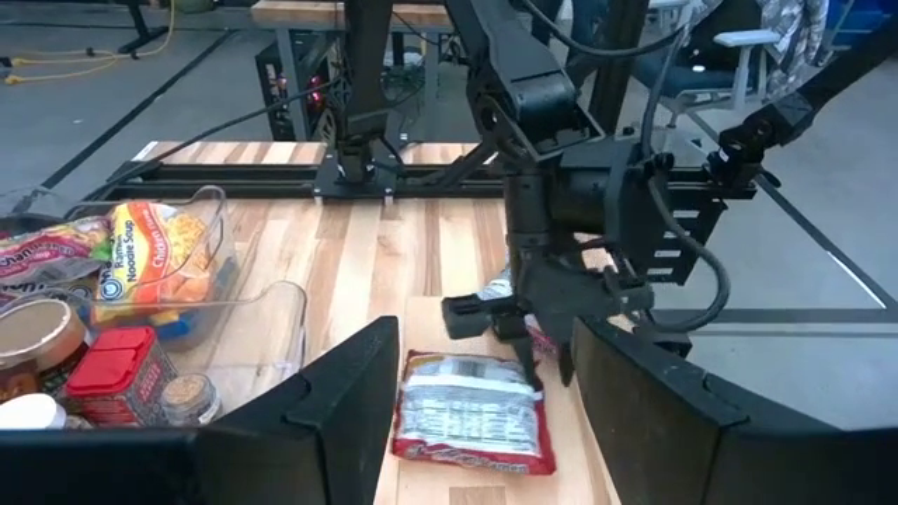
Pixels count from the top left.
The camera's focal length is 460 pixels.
[request] Does the red-lidded container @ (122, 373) appear on the left or right relative to the tool tip?
[reply] left
[request] If the hand keeps moving straight where it points, how far until the fingertips are level with the red-lidded container? Give it in millimetres. Leave out the unit.
[reply] 208
